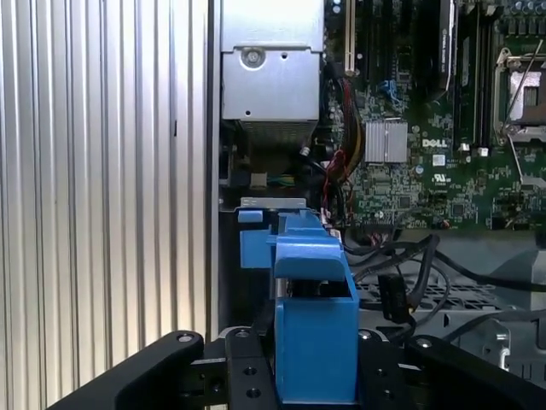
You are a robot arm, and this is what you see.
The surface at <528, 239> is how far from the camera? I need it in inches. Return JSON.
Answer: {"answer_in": 14.8}
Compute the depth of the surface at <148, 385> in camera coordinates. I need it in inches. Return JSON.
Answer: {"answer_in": 3.5}
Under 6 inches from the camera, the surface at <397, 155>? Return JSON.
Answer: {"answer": false}
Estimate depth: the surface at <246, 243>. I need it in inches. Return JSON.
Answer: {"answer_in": 9.1}
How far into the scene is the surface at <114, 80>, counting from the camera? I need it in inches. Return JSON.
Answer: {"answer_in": 14.7}
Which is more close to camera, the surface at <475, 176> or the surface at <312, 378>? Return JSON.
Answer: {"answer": "surface at <312, 378>"}
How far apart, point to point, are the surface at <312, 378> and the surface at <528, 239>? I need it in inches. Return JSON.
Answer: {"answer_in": 15.5}
